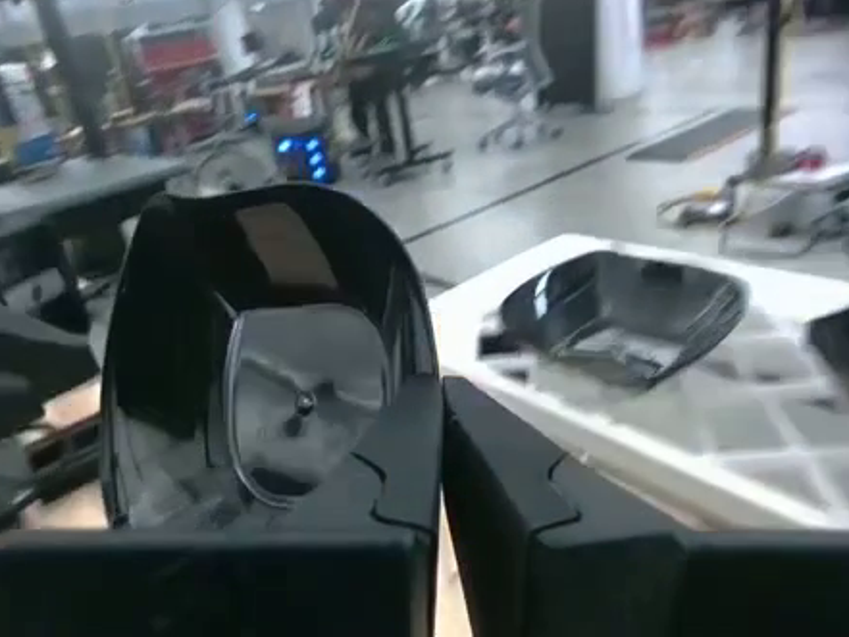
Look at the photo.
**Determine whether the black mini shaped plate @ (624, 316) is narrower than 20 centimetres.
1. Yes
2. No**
1

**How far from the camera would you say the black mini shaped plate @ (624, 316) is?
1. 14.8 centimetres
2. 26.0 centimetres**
2

